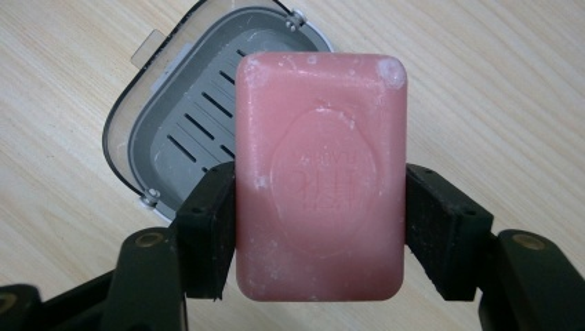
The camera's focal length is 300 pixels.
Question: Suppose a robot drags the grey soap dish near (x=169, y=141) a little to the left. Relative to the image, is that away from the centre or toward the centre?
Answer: Away from the centre

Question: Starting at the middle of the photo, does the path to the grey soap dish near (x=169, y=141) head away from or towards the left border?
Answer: Towards

